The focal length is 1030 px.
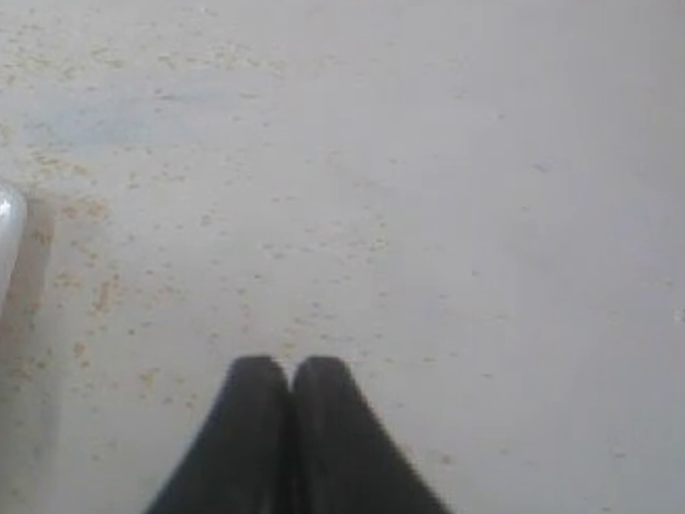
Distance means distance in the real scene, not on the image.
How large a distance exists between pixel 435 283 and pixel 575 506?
0.338 feet

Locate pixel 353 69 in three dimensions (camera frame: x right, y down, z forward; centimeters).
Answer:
(0.6, -9.5, 51.6)

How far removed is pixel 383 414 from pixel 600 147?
18.5cm

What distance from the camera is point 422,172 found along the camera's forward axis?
44.5 cm

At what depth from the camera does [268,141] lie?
1.525 ft

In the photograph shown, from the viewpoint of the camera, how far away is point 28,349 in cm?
36.0

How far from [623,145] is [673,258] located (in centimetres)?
7.7

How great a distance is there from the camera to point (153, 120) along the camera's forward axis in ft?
1.574

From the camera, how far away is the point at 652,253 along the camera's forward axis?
402 mm

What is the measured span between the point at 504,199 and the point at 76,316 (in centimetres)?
17.9

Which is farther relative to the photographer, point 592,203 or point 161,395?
point 592,203

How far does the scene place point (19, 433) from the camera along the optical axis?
0.332m

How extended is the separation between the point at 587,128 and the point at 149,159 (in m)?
0.198

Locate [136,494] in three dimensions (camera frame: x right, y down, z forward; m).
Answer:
(-0.062, 0.071, 0.314)

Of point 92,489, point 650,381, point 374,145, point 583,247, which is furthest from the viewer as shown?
point 374,145

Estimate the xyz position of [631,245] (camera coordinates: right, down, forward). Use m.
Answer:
(0.110, -0.005, 0.407)

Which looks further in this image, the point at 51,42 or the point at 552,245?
the point at 51,42

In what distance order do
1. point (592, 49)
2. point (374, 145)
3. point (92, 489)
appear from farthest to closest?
point (592, 49) → point (374, 145) → point (92, 489)

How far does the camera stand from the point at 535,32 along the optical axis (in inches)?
21.53

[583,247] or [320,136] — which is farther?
[320,136]

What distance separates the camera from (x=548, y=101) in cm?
49.2

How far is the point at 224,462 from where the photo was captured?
93mm

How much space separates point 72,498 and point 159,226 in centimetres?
13.3
